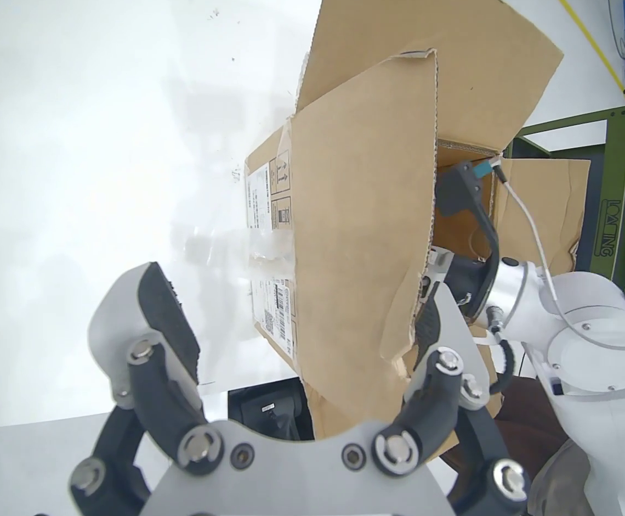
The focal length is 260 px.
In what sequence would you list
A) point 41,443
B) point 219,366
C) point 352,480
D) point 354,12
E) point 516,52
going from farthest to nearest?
1. point 41,443
2. point 219,366
3. point 516,52
4. point 354,12
5. point 352,480

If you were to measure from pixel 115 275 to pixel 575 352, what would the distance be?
459 mm

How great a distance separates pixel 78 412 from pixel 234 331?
0.21 meters

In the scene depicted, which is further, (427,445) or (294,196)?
(294,196)

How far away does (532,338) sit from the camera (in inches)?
9.11

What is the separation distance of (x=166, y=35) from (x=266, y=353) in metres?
0.43

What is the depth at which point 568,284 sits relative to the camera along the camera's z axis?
9.12 inches

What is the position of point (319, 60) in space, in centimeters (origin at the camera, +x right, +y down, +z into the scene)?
(0.5, -14.3, 19.1)

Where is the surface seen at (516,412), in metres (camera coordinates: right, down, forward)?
(0.605, 0.455, 0.735)

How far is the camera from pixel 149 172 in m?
0.30

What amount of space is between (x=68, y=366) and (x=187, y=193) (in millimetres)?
247

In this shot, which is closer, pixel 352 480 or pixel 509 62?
pixel 352 480

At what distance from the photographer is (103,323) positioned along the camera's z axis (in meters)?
0.08

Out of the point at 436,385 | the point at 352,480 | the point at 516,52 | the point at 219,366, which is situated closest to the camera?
the point at 352,480

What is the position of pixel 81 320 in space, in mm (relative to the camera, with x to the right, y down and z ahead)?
(-265, 71, 273)

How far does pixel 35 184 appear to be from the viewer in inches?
9.63

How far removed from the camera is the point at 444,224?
435 millimetres

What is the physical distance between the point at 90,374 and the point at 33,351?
0.06 meters

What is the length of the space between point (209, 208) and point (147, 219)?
0.07 meters

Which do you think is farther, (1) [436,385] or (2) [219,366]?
(2) [219,366]

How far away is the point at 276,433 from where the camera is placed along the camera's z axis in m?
0.81

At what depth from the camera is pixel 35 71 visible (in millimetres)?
235

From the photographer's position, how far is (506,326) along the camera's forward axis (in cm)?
24.0
